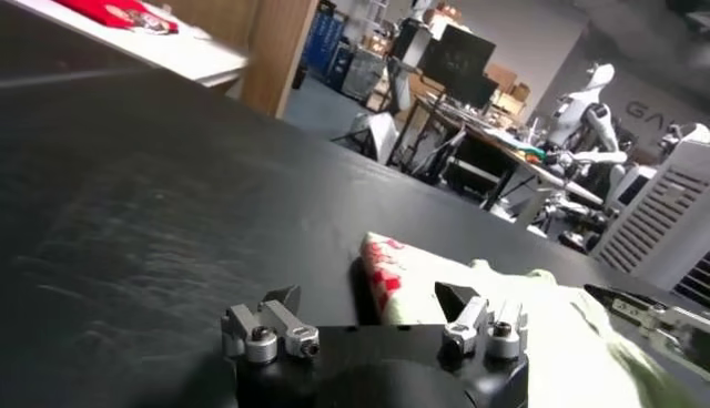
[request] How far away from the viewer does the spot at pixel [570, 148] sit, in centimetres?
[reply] Roughly 271.1 centimetres.
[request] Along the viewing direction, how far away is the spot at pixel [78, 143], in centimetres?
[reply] Roughly 29.8 centimetres.
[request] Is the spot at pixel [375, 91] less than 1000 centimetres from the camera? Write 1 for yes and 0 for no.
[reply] 1
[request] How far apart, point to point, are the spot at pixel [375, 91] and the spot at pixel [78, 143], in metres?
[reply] I'd say 5.858 metres.
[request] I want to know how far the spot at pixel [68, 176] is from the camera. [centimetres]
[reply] Around 25.7 centimetres.
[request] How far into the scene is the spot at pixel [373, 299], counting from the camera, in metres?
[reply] Around 0.286 metres.
